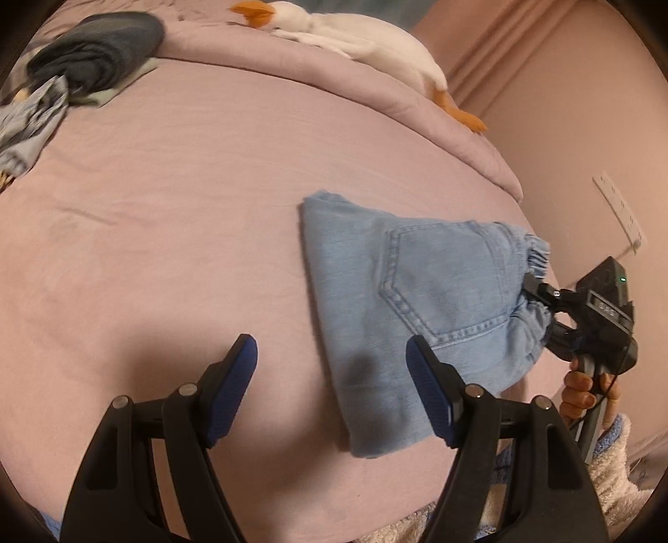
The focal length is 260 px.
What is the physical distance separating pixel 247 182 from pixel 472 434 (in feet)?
0.792

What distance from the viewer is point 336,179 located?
0.924 feet

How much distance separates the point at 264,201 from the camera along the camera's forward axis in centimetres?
21.7

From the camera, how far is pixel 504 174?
26.67 inches

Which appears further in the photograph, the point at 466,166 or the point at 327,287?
the point at 466,166

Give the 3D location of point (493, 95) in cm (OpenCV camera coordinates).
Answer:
(97.6, -111.2, 106.9)

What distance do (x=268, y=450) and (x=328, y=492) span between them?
0.165ft

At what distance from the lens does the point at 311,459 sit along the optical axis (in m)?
0.131

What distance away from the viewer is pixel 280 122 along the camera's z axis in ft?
0.977

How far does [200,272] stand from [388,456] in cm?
18.9

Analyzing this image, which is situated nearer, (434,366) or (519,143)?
(434,366)

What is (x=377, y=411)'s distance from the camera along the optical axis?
0.137m

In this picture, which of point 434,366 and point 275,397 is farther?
point 275,397

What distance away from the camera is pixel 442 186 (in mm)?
425

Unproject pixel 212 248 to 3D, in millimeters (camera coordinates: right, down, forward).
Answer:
(-91, -19, 172)

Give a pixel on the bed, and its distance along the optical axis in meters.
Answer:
(167,209), 0.167 meters

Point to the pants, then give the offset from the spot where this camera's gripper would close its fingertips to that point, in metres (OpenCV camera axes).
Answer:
[417, 301], offset (0.055, -0.017, 0.035)

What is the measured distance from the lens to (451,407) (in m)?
0.066

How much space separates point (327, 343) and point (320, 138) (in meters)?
0.278
